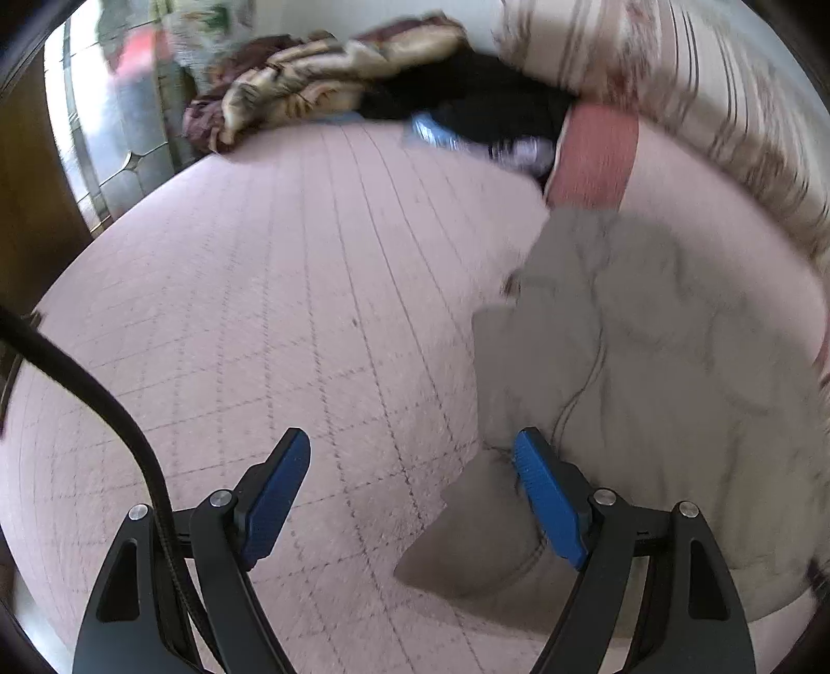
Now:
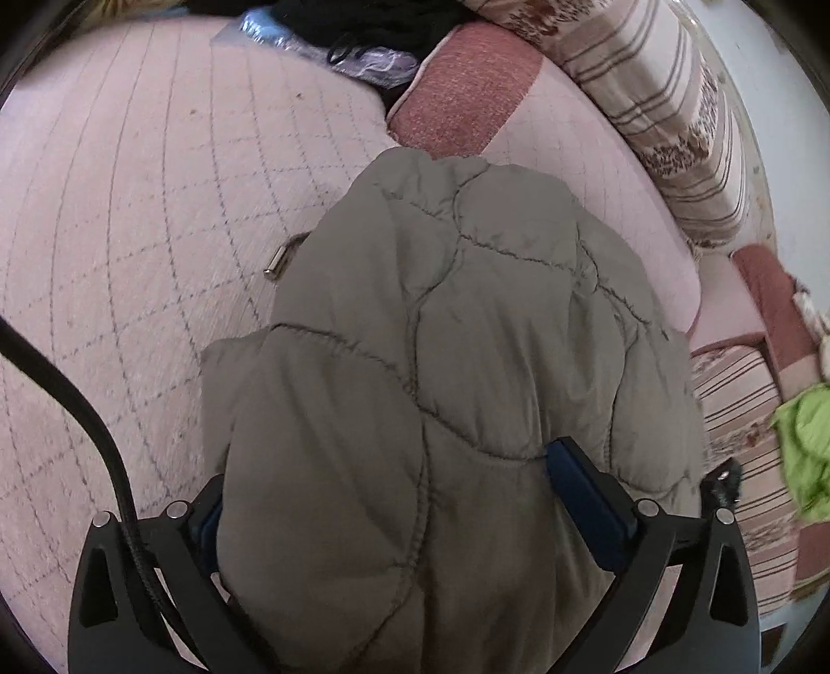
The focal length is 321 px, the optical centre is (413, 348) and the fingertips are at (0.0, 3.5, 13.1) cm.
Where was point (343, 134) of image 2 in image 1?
[519, 211]
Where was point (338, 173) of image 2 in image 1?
[526, 240]
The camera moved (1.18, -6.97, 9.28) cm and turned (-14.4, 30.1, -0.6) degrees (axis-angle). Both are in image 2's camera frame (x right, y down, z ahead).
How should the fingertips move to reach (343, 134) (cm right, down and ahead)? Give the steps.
Same point in image 1: (519, 211)
Lens distortion: too large to triangulate
Depth by eye ≈ 22.9 cm
Right of the camera ≈ -6.0 cm
Down from the camera ≈ -18.6 cm
From the fingertips = (right, down, depth) - fingertips = (-6.0, -18.6, 22.9) - (0.0, 3.5, 13.1) = (-6.0, -22.1, 9.8) cm
If I closed now, would that point be between the fingertips? no
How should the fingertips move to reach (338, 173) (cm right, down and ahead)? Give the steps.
Same point in image 1: (526, 240)
Lens distortion: too large to triangulate
Depth by eye ≈ 21.0 cm
Right of the camera ≈ -5.6 cm
Down from the camera ≈ -13.1 cm
From the fingertips = (right, down, depth) - fingertips = (-5.6, -13.1, 21.0) - (0.0, 3.5, 13.1) = (-5.6, -16.6, 7.9) cm
If I closed now, would that point be between the fingertips? no
